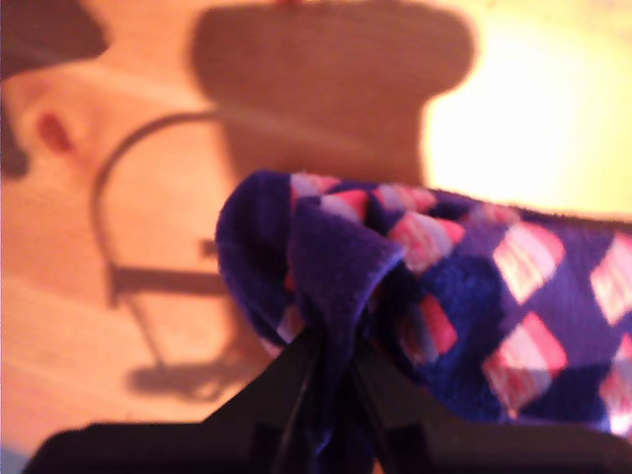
* **the point at (437, 417) z-depth:** 8.1 centimetres
* **lens-to-point at (18, 383) distance:** 20.3 centimetres
* **farther-by the point at (379, 72) vs the point at (395, 413):** 6.3 centimetres
* **the point at (475, 197) depth from viewpoint:** 14.7 centimetres
* **the point at (262, 296) depth (from camera):** 13.8 centimetres
* **depth reading for the point at (212, 52):** 15.2 centimetres
* **dist the point at (475, 197) to the point at (262, 296):** 7.6 centimetres
